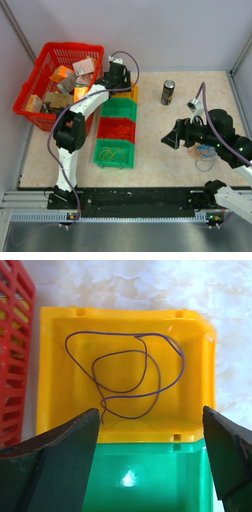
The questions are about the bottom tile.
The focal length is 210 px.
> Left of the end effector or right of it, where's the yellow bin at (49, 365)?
Left
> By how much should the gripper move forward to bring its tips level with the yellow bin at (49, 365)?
45 millimetres
